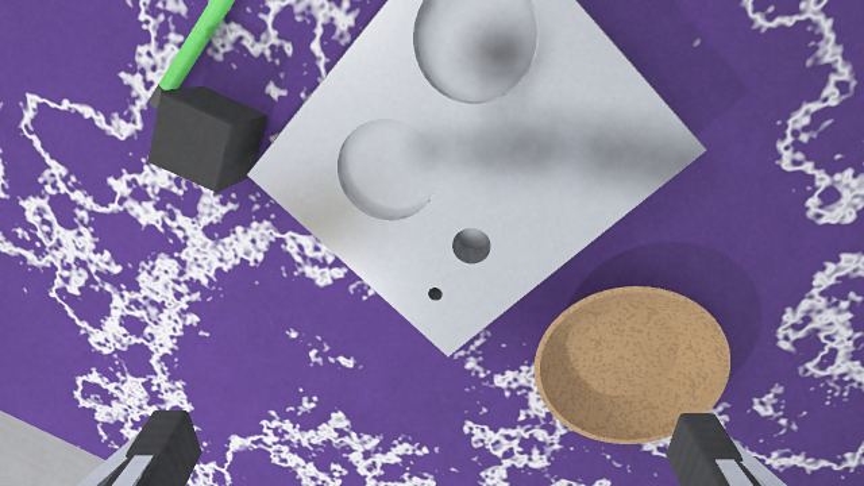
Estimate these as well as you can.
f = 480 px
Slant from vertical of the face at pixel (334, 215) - 90°
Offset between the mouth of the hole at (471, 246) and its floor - 0.8 inches
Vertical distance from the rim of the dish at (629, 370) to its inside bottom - 0.7 inches
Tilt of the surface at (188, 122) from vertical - 90°
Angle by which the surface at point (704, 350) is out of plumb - 41°
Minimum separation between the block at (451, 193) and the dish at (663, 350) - 0.8 inches
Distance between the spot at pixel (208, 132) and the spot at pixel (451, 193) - 4.6 inches
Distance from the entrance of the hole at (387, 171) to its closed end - 0.2 inches
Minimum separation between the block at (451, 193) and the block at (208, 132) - 0.3 inches
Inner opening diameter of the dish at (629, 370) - 3.7 inches
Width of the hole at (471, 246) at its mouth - 0.8 inches
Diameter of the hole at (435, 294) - 0.3 inches
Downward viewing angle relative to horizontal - 68°
